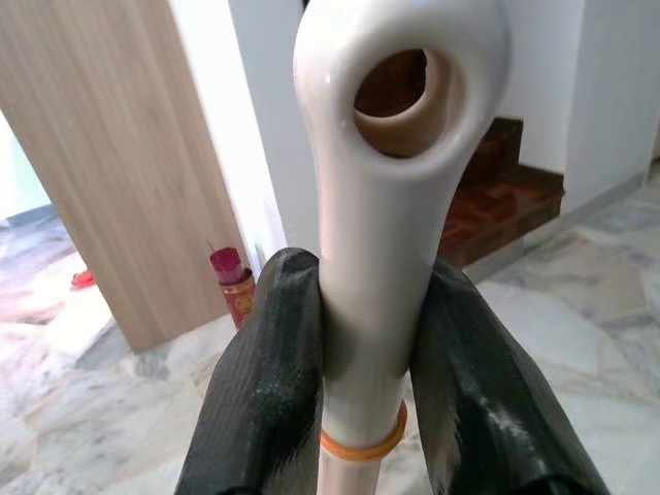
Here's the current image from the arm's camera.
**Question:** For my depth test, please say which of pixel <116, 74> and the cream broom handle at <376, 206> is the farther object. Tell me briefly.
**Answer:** Pixel <116, 74>.

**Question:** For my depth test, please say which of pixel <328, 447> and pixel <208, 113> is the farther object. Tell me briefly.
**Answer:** Pixel <208, 113>.

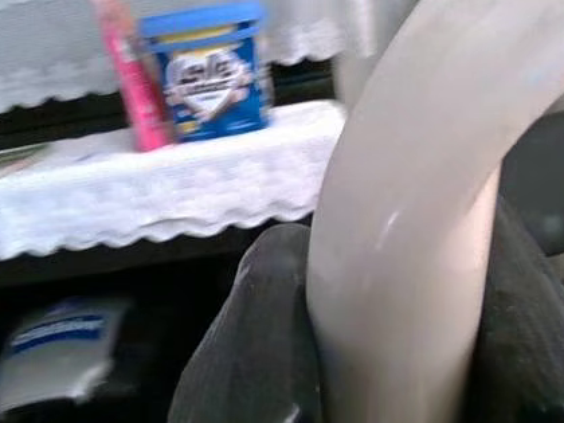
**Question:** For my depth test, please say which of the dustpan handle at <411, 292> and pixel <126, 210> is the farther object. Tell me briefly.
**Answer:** Pixel <126, 210>.

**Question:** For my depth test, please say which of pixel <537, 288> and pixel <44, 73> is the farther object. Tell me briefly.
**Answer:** Pixel <44, 73>.

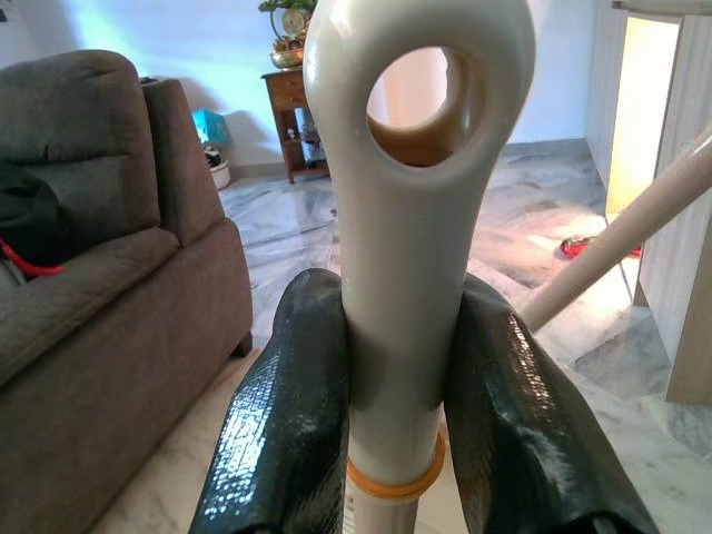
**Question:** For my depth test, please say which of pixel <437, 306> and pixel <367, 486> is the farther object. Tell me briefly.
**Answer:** Pixel <367, 486>.

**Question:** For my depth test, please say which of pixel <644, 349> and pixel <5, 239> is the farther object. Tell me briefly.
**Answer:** Pixel <644, 349>.

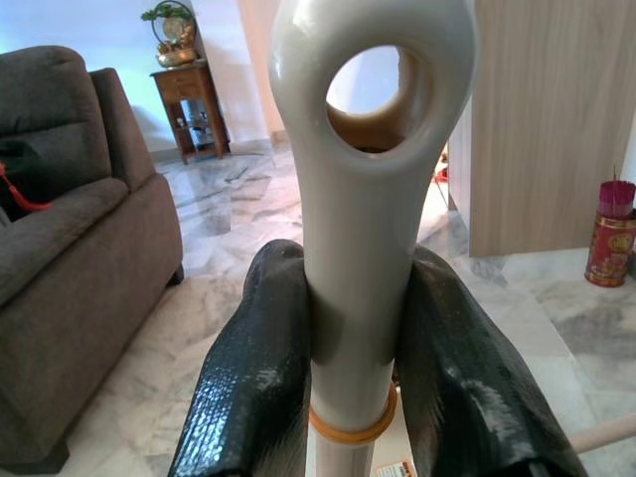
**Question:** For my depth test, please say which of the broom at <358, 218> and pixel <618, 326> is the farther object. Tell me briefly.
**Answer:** Pixel <618, 326>.

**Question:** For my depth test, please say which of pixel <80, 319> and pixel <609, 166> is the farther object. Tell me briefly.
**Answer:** Pixel <609, 166>.

